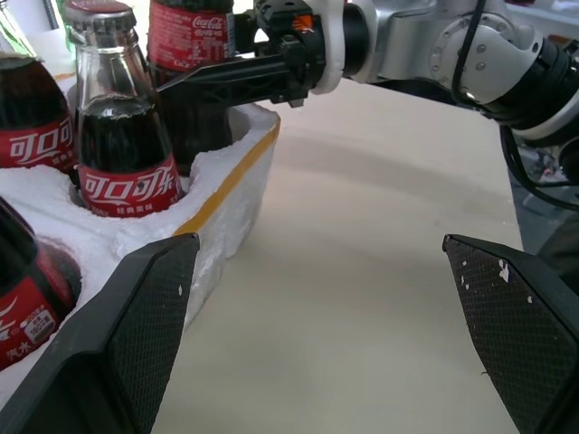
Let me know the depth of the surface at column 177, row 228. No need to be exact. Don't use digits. eight inches
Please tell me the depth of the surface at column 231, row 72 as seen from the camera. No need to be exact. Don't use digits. eight inches
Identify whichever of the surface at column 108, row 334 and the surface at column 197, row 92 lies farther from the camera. the surface at column 197, row 92
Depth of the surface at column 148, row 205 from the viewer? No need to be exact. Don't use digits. eight inches
